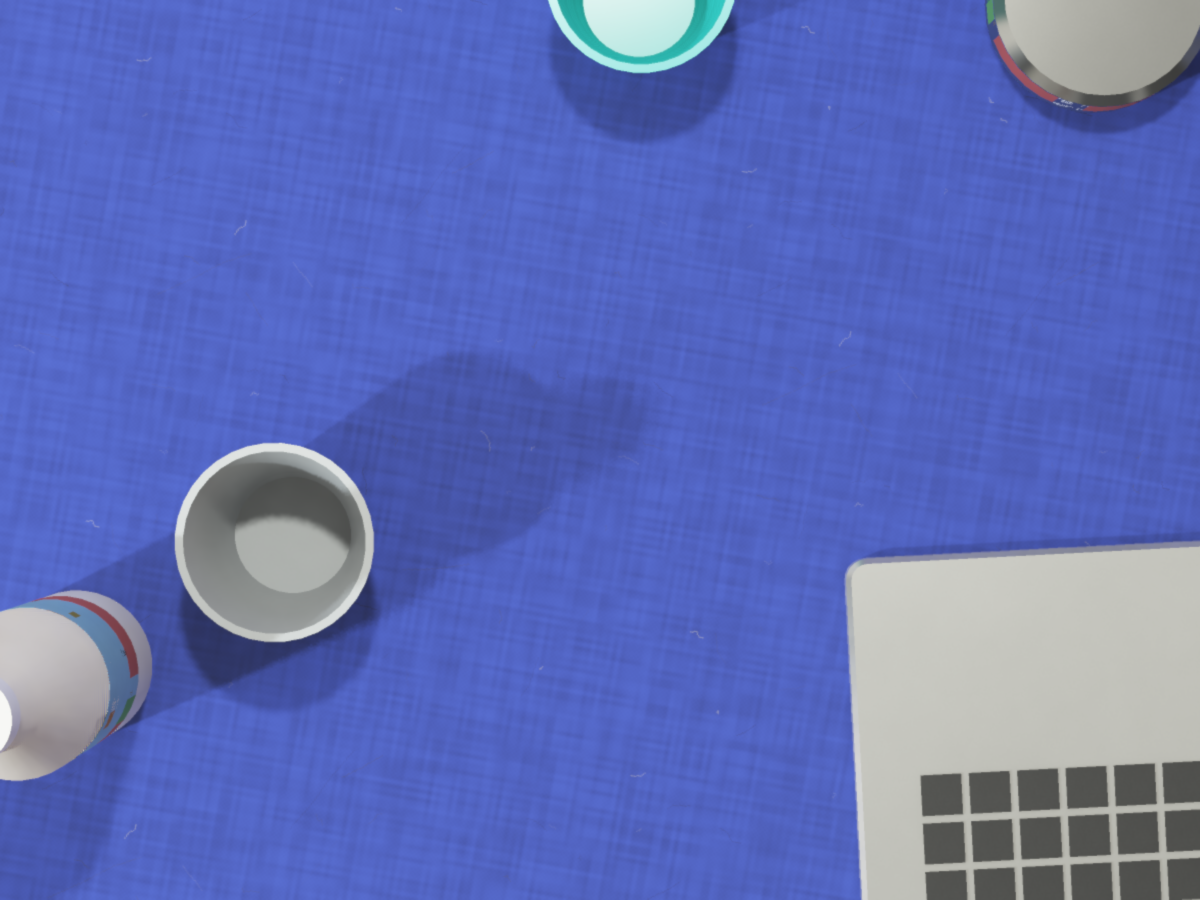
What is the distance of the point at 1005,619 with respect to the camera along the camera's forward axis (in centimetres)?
130.7

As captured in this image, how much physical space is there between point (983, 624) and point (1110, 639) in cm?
5.0

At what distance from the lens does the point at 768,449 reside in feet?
4.32

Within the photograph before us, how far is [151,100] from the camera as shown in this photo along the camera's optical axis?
1.32 meters

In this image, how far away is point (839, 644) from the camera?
4.326 ft

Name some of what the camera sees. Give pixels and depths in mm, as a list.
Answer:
- cup (274, 542): 1314 mm

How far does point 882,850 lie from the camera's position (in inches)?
51.48

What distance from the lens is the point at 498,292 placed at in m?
1.32

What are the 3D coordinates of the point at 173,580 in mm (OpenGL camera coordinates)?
(-169, -52, -1318)

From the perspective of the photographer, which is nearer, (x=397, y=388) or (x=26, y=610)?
(x=26, y=610)

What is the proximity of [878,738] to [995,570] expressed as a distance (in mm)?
80

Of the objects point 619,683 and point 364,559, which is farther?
point 619,683

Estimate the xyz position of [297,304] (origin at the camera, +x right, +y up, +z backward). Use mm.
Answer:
(-120, 58, -1317)

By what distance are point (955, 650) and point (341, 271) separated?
0.28 meters

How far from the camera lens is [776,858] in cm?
132.0

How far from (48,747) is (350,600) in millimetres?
136

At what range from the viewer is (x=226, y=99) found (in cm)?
131.6
